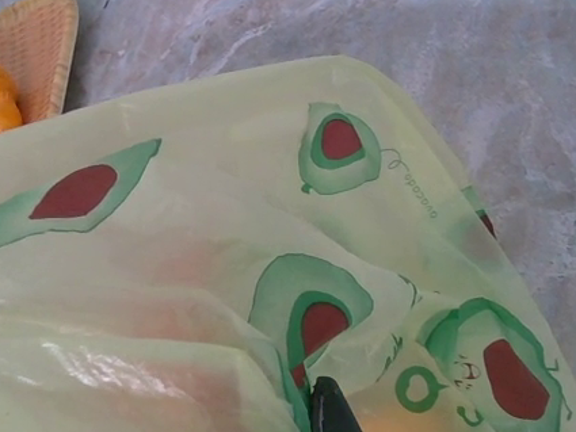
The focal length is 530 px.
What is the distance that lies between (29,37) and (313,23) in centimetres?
31.3

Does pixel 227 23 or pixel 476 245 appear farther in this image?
pixel 227 23

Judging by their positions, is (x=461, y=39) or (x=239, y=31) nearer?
(x=461, y=39)

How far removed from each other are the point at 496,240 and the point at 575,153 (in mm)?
54

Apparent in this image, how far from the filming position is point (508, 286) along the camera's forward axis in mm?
212

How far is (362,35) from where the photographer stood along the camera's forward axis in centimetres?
30.9

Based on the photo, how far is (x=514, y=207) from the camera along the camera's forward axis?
0.238 metres

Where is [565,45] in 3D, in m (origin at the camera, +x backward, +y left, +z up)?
(-0.245, -0.131, 0.080)

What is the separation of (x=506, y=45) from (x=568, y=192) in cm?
8.3

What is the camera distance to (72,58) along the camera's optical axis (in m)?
0.472

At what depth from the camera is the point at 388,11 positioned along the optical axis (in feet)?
0.996

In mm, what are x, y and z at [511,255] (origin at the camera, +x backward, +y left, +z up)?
(-233, -99, -17)

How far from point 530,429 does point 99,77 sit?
1.322 ft

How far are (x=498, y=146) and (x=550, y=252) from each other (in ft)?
0.184

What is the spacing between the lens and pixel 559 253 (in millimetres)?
224

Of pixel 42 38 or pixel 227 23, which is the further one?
pixel 42 38

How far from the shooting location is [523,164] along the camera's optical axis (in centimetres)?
24.1

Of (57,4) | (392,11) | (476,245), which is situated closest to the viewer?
(476,245)

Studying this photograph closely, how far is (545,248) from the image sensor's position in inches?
8.93

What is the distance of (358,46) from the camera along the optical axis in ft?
1.012

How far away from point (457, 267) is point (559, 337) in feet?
0.177

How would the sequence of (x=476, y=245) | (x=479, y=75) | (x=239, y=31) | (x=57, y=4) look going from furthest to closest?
(x=57, y=4)
(x=239, y=31)
(x=479, y=75)
(x=476, y=245)

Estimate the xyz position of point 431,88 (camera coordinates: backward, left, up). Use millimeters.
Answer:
(-276, -75, 67)
